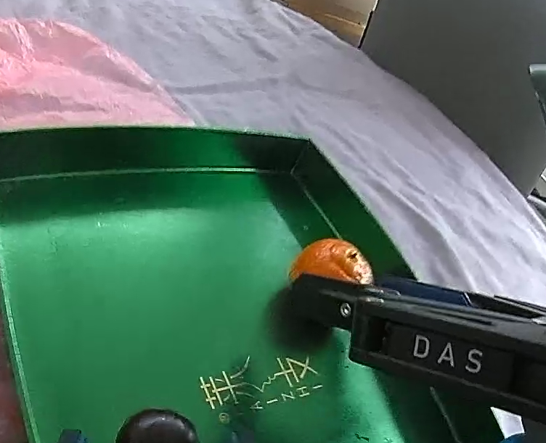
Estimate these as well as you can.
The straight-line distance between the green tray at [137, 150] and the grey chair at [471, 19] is 0.624 meters.
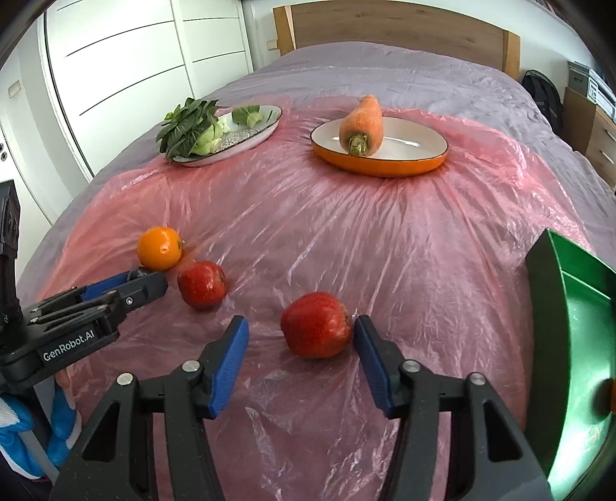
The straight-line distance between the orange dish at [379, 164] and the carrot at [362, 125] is 0.050 meters.
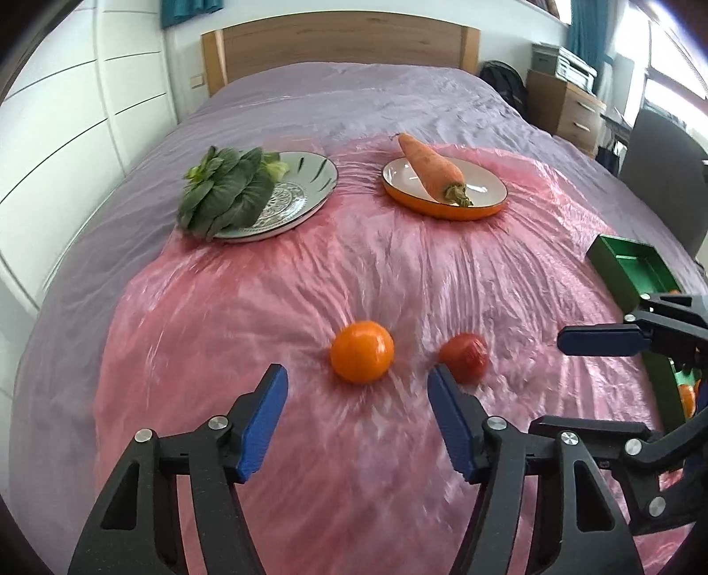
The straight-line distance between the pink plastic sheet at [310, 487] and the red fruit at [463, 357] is 0.120 meters.
